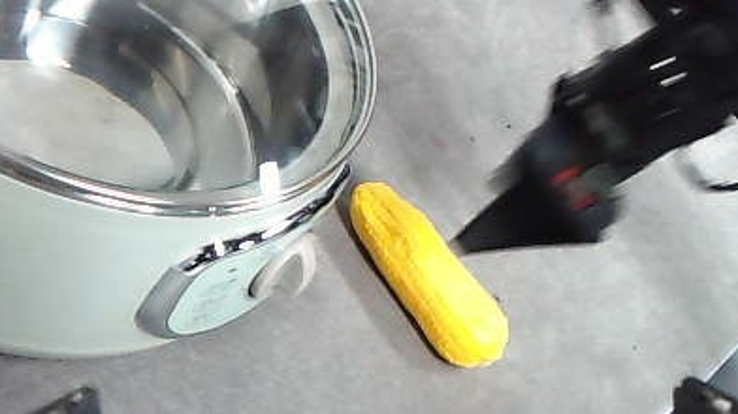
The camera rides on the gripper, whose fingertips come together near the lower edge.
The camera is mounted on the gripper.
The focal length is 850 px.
### How far into the scene is the stubby yellow corn cob, counting from the camera, in millimeters?
502 millimeters

### How far into the scene is the pot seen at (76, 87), counting from the camera, in millimeters?
465 millimeters

### Where is the stubby yellow corn cob left-right relative to the gripper fingers, and how far, in millimeters?
42 millimeters right

